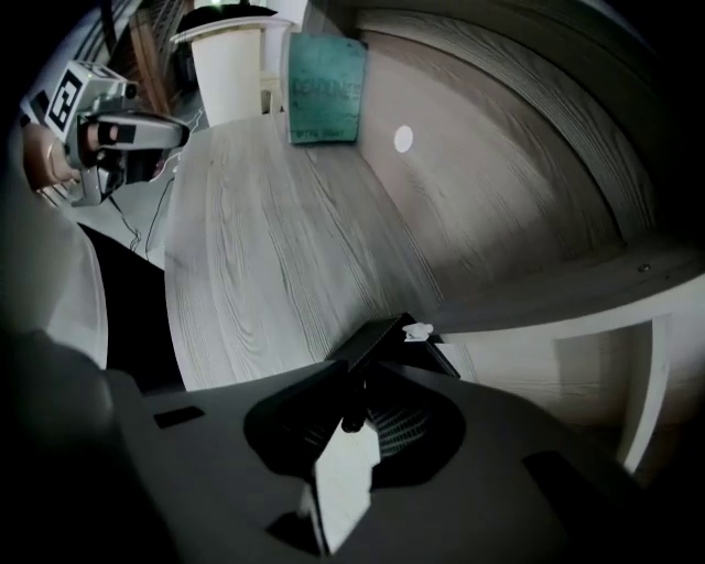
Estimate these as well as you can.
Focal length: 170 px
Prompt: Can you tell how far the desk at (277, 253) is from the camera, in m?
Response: 0.241

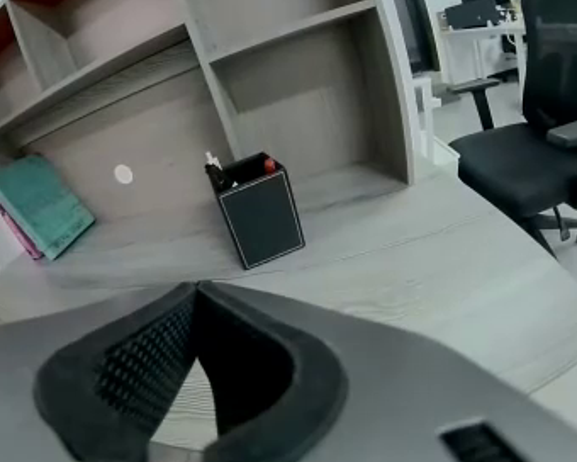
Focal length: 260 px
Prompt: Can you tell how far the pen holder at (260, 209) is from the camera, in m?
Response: 0.305

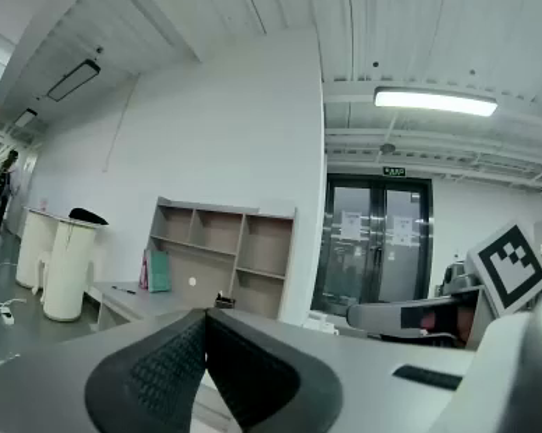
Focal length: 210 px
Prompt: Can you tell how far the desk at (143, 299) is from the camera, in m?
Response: 0.883

